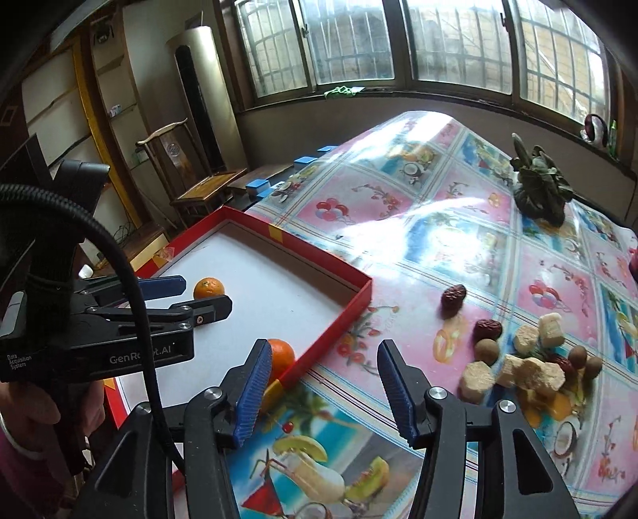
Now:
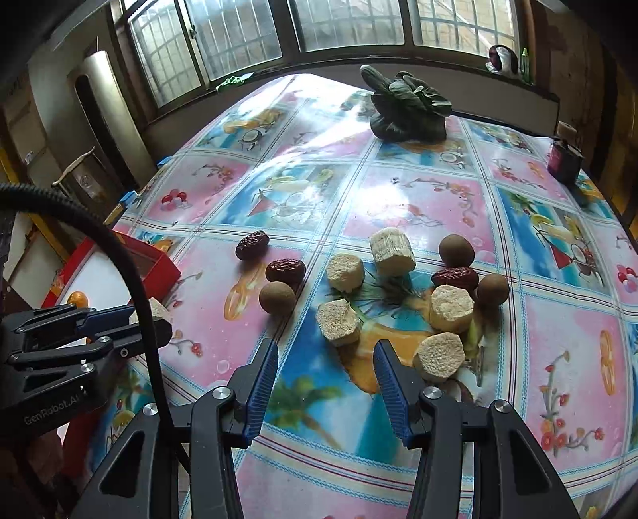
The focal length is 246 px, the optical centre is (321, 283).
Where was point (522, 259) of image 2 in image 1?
[609, 347]
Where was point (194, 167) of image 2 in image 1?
[354, 183]
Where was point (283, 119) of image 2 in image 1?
[438, 161]
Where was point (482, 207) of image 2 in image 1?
[592, 301]
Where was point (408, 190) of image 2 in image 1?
[550, 274]
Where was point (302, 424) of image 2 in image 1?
hidden
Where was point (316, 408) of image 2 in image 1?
hidden
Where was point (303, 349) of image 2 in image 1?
[498, 395]
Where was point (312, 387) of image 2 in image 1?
hidden
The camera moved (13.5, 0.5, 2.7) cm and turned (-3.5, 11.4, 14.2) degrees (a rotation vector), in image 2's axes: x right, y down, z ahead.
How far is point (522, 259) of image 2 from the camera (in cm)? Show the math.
Match in image 1: (609, 347)
Lens distortion: too large to triangulate
Estimated depth ≈ 15.0 cm
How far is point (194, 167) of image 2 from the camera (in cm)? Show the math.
Match in image 1: (354, 183)
Lens distortion: too large to triangulate
Estimated depth ≈ 31.0 cm
